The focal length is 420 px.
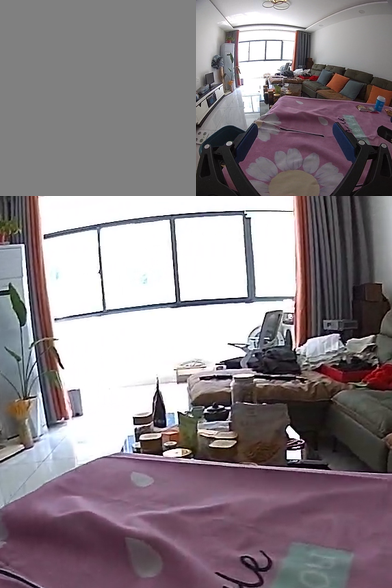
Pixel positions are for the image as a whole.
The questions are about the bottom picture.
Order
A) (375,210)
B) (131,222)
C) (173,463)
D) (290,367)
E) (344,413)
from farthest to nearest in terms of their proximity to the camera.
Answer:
(131,222) → (375,210) → (290,367) → (344,413) → (173,463)

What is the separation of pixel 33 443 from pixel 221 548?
128.74 inches

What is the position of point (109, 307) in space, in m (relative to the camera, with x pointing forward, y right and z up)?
(4.679, -0.979, 0.982)

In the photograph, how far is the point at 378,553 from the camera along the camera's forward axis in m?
0.263

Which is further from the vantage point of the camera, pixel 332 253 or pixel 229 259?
pixel 229 259

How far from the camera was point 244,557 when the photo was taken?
27.7cm

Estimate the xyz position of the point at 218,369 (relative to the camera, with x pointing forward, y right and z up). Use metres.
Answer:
(3.351, 0.172, 0.181)

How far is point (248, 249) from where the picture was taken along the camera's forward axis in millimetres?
4514

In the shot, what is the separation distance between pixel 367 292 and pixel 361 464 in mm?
1868

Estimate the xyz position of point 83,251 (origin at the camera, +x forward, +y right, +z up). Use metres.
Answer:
(4.539, -1.268, 1.650)

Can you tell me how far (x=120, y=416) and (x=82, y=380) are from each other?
43.93 inches

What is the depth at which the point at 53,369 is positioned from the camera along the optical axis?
362.3cm

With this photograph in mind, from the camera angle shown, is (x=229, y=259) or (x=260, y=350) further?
(x=229, y=259)

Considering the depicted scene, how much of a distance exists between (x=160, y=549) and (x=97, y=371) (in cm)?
468.1

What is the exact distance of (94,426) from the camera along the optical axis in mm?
3619

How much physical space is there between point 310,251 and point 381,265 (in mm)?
641

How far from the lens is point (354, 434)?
2015 millimetres

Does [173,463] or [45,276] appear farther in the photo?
[45,276]

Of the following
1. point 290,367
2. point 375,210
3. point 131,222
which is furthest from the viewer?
point 131,222

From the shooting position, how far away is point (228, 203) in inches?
165.36

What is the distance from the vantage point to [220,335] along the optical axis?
484.2 cm

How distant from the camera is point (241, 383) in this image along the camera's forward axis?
1918 mm

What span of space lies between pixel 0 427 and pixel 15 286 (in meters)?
1.187
